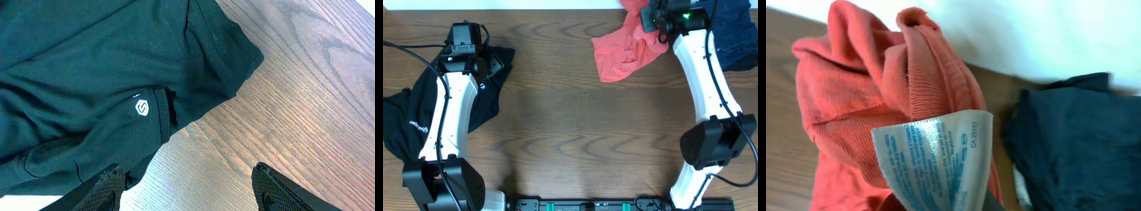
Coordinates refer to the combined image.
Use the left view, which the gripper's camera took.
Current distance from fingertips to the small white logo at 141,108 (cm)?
Around 15.0 centimeters.
